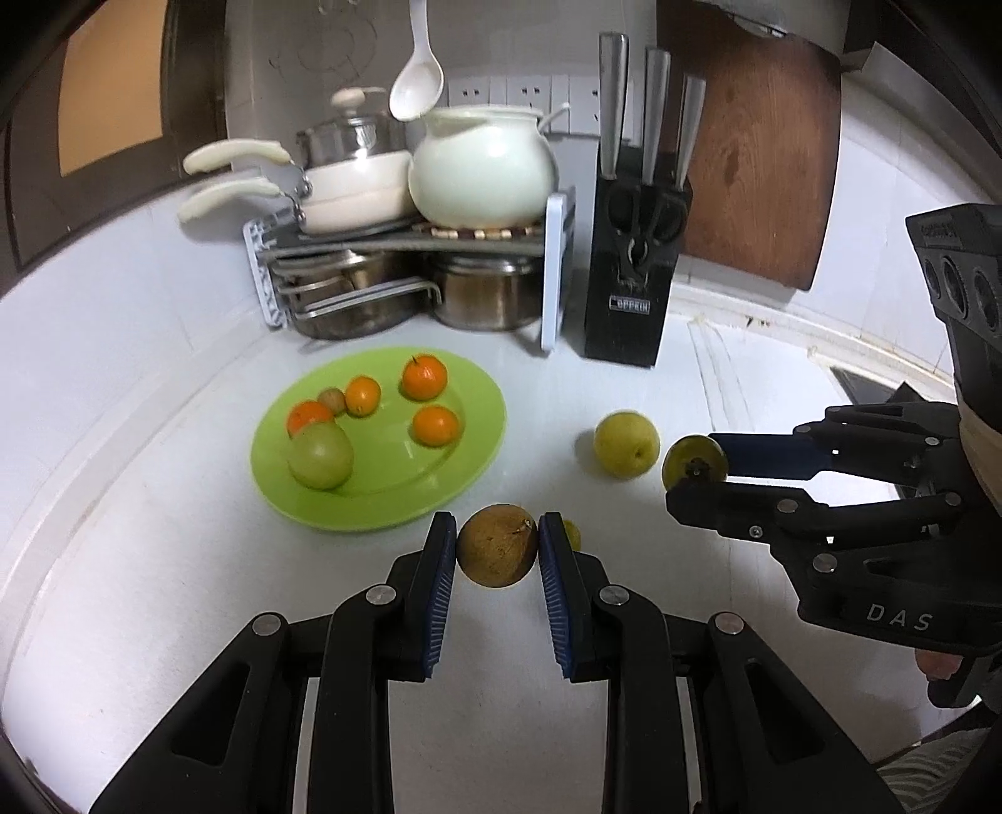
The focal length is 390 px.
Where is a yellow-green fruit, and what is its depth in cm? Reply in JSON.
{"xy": [694, 456], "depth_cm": 13.3}
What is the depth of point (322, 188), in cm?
34.8
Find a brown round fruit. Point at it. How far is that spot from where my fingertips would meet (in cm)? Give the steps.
Where the fingertips would meet: at (496, 522), depth ≈ 13.1 cm
Brown round fruit: at (499, 541), depth ≈ 11.0 cm
Ahead = object depth − fingertip depth = 11.0 − 13.1 = -2.1 cm
Right of the fingertips ≈ 0.1 cm
Down from the fingertips ≈ 0.0 cm
Straight-line distance = √(ahead² + right² + down²) = √((-2.1)² + 0.1² + 0.0²) = 2.1 cm
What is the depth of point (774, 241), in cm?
37.4
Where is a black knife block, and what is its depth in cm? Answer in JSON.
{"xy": [638, 227], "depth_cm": 29.5}
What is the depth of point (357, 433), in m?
0.32
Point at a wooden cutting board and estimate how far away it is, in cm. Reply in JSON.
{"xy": [767, 148], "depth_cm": 29.8}
